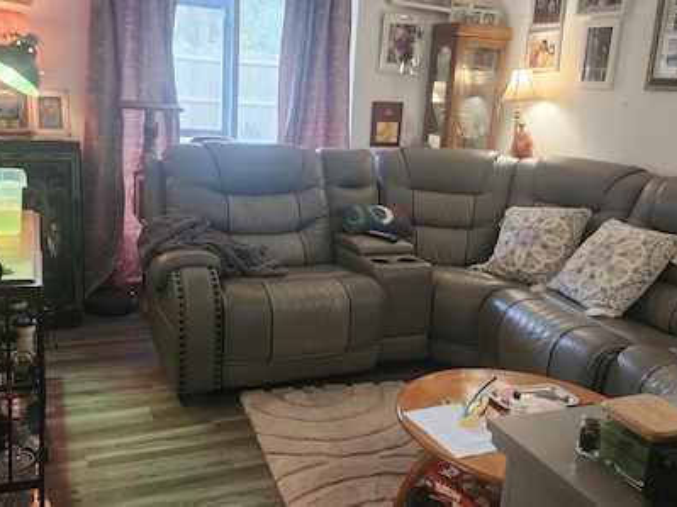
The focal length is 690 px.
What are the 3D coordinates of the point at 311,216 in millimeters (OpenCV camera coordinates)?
(-140, -193, 3573)

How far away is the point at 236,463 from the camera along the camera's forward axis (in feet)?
7.95

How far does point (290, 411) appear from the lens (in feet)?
9.21

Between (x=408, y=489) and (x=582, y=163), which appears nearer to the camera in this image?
(x=408, y=489)

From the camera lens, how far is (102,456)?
241 cm

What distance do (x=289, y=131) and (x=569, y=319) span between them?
2.19m

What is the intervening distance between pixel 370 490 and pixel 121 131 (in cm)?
246

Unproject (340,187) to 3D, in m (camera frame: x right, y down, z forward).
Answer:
(0.01, -0.35, 3.70)

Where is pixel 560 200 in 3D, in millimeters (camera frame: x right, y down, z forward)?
(1142, -270, 3540)

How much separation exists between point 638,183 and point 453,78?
1.44 meters

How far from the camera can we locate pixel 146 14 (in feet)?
12.3

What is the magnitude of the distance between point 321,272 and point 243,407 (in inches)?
31.0

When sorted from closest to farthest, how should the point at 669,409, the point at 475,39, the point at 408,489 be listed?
the point at 669,409, the point at 408,489, the point at 475,39

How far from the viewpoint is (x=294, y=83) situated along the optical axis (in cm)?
420

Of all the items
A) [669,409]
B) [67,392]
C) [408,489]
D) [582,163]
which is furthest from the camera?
[582,163]

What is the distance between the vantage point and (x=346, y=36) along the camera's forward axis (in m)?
4.20

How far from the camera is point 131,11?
12.1ft

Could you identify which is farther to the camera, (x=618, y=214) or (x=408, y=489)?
(x=618, y=214)

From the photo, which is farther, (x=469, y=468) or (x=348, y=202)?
(x=348, y=202)

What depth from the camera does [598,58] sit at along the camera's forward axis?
3675 millimetres

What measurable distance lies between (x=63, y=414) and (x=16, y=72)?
1.34 meters

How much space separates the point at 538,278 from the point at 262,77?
83.8 inches

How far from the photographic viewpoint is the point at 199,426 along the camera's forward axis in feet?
8.78
